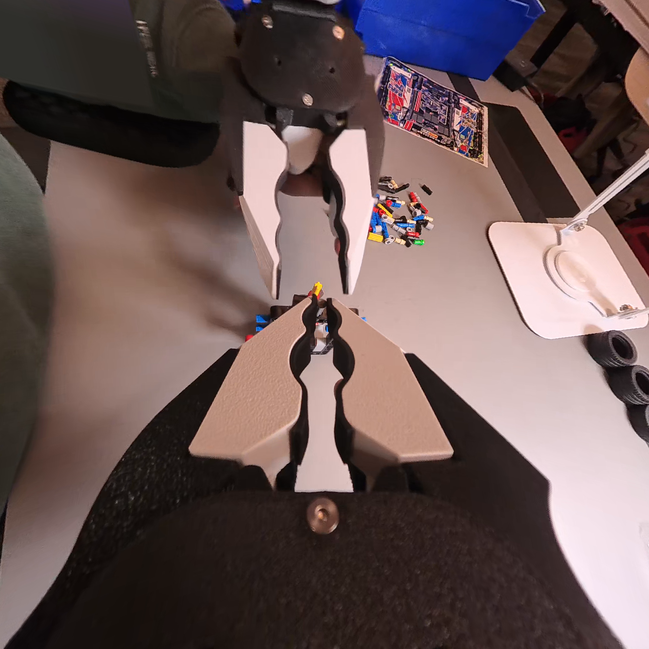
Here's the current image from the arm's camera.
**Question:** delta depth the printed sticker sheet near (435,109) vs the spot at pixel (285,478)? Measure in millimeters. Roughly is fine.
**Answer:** 233

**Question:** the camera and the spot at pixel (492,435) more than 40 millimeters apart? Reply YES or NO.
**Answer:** YES

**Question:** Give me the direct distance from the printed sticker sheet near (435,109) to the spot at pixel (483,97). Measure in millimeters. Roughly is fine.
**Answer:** 136

